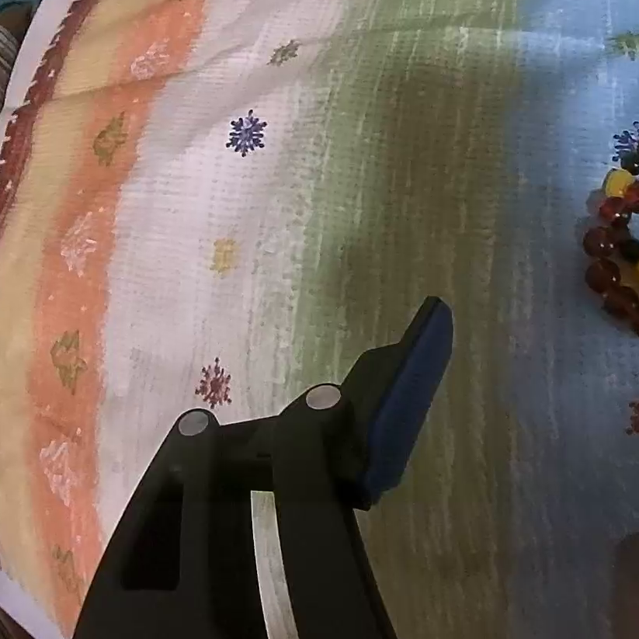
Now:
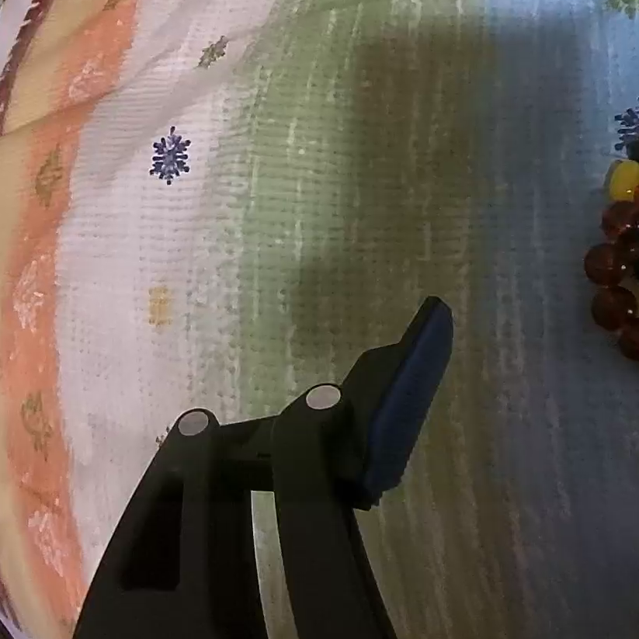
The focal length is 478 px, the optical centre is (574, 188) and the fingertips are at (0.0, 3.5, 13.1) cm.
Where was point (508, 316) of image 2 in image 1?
[521, 276]
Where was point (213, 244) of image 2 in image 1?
[286, 206]
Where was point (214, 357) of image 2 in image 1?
[276, 297]
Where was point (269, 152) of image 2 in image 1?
[340, 138]
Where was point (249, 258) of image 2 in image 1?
[316, 219]
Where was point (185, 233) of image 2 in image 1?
[258, 196]
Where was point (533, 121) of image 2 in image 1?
[550, 133]
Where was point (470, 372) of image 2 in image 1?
[489, 314]
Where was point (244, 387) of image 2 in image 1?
[299, 321]
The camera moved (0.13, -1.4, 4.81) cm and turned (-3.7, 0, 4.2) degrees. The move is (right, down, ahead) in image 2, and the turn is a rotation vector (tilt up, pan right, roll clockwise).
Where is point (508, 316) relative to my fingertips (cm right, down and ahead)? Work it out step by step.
Same point in image 1: (521, 276)
Lens distortion: small
With the camera's turn undone = (521, 276) rotated by (3.7, 0, -4.2) degrees = (527, 248)
Disparity in y = 248 - 316 = -68 px
Pixels from centre = 248 - 188 = 60 px
Depth = (focal length * move down - pixels from centre * move ahead) / disparity = (478 * (-1.4) - 60 * 4.81) / (-68) = (-669.2 - 288.6) / (-68) = -957.8 / (-68) = 14.1 cm
Right of the camera = (x - centre x) * depth / focal length = (508 - 574) * 14.1 / 478 = -1.9 cm
Down from the camera = (y - centre y) * depth / focal length = (316 - 188) * 14.1 / 478 = 3.8 cm
From the fingertips = (right, down, depth) - fingertips = (-1.9, 3.8, 14.1) - (0.0, 3.5, 13.1) = (-1.9, 0.3, 1.0) cm
Between the fingers? maybe
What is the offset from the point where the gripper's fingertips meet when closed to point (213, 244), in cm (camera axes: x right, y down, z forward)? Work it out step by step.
Same point in image 1: (286, 206)
Lens distortion: too large to triangulate
Estimated depth: about 13.2 cm
Right of the camera: about -12.7 cm
Down from the camera: about 2.0 cm
From the fingertips = (right, down, depth) - fingertips = (-12.7, 2.0, 13.2) - (0.0, 3.5, 13.1) = (-12.7, -1.5, 0.1) cm
Between the fingers? no
